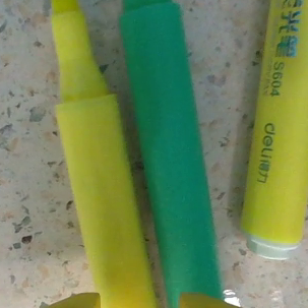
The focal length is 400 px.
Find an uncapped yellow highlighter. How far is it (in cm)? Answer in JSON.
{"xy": [99, 172], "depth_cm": 9.1}
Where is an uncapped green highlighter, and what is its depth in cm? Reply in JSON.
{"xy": [174, 162], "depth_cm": 9.3}
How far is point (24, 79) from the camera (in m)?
0.10
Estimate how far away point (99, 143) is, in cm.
9.0
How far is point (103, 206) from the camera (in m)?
0.09
